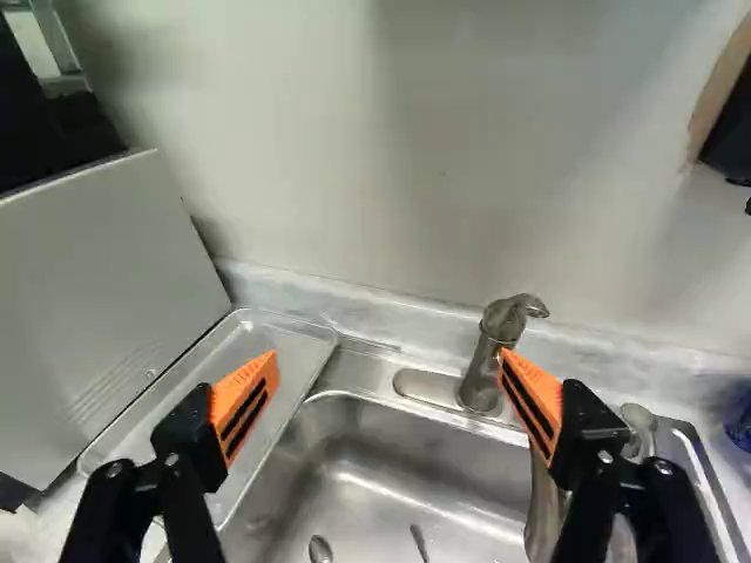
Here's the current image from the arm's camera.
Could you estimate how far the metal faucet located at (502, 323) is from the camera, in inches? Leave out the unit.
12.6

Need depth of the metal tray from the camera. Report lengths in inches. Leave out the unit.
20.6

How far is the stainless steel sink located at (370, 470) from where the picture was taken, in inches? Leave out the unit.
20.7

